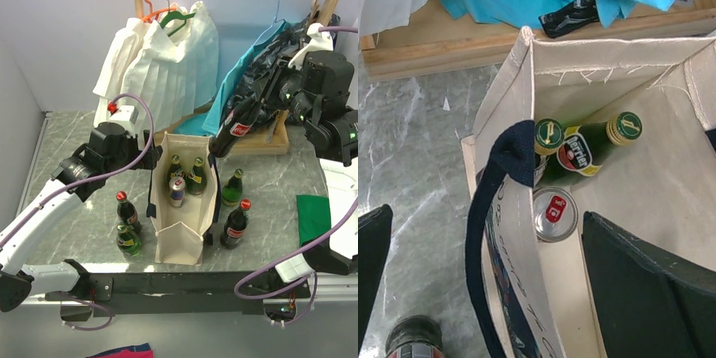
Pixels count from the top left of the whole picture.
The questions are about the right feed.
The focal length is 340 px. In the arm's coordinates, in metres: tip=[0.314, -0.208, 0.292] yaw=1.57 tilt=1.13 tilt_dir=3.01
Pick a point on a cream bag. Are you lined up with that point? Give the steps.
Cream bag: pixel (656, 166)
Spot straight below the gripper: (434, 242)
Offset right in the picture ~ 0.186 m
Offset up in the picture ~ 0.066 m
Picture right, in the arm's axes = (cos(yaw), sin(yaw)) = (cos(1.57), sin(1.57)) = (0.001, 1.000)
Picture up, in the arm's axes = (-sin(yaw), cos(yaw)) = (-1.000, 0.001)
Move = offset right * picture right + offset up * picture up = 0.186 * (0.001, 1.000) + 0.066 * (-1.000, 0.001) = (-0.066, 0.186) m
Target = tip + move = (0.314, -0.208) + (-0.066, 0.186) = (0.248, -0.022) m
Length of the move = sqrt((-0.066)**2 + 0.186**2) = 0.197 m
Lined up (within 0.02 m)? 0.197 >= 0.02, so no
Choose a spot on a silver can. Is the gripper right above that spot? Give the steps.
Silver can: pixel (554, 213)
Spot straight below the gripper: (434, 242)
Offset right in the picture ~ 0.098 m
Offset up in the picture ~ 0.023 m
Picture right, in the arm's axes = (cos(yaw), sin(yaw)) = (cos(1.57), sin(1.57)) = (0.001, 1.000)
Picture up, in the arm's axes = (-sin(yaw), cos(yaw)) = (-1.000, 0.001)
Move = offset right * picture right + offset up * picture up = 0.098 * (0.001, 1.000) + 0.023 * (-1.000, 0.001) = (-0.023, 0.098) m
Target = tip + move = (0.314, -0.208) + (-0.023, 0.098) = (0.291, -0.110) m
Length of the move = sqrt((-0.023)**2 + 0.098**2) = 0.101 m
Lined up (within 0.02 m)? 0.101 >= 0.02, so no
